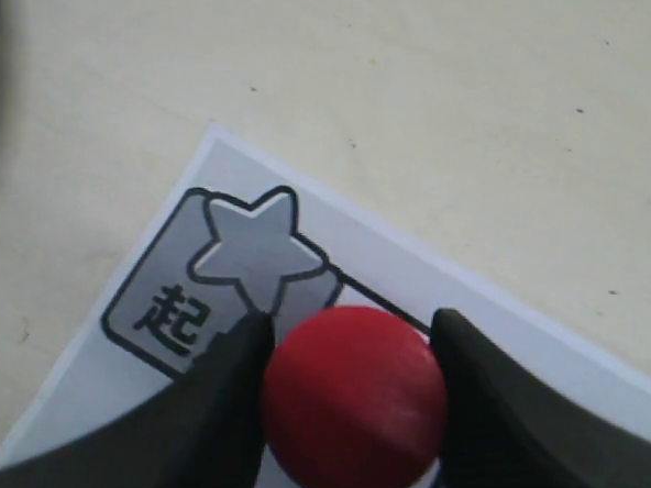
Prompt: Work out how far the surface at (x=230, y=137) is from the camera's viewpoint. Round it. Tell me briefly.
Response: Close to 16 centimetres.

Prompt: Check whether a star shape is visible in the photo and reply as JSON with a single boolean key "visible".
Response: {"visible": true}

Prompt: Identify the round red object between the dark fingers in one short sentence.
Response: It looks like a red ball or a rounded red game piece.

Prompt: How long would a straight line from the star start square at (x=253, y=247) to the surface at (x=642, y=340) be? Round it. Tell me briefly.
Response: Straight line: 11 centimetres.

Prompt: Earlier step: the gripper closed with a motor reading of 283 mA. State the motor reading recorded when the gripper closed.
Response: 283 mA

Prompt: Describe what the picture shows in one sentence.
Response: A dark gripper holds a round red object over a white printed sheet with a grey star-marked square, lying on a pale speckled surface.

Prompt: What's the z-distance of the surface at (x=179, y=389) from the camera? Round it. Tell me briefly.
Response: Roughly 8 centimetres.

